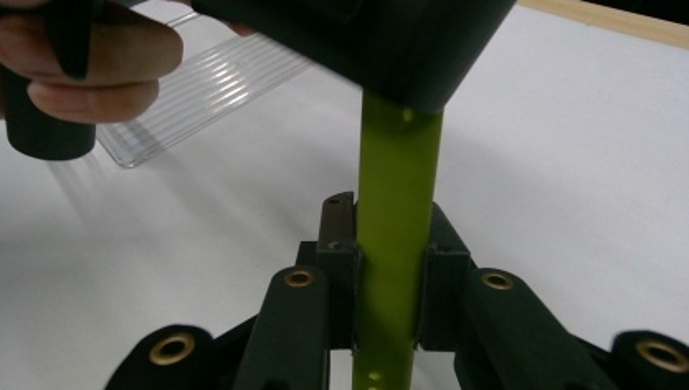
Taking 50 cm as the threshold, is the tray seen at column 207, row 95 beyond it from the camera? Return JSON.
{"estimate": false}

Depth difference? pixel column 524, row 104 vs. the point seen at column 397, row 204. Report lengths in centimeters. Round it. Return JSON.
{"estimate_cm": 18}

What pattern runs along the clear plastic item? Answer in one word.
Ridges

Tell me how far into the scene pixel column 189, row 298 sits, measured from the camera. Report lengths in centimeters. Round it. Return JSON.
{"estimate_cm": 18}

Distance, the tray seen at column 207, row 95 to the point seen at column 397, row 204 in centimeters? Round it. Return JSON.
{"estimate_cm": 26}

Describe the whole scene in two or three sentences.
A black gripper holds a flat, yellow-green strip upright between its jaws, and a dark object covers the strip's top end. A person's fingers are visible at the upper left, near a clear ridged plastic item. Everything is above a plain white surface.

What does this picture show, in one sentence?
It shows a black gripper grasping a yellow-green strip over a white surface, with a person's hand and a clear plastic item behind it.

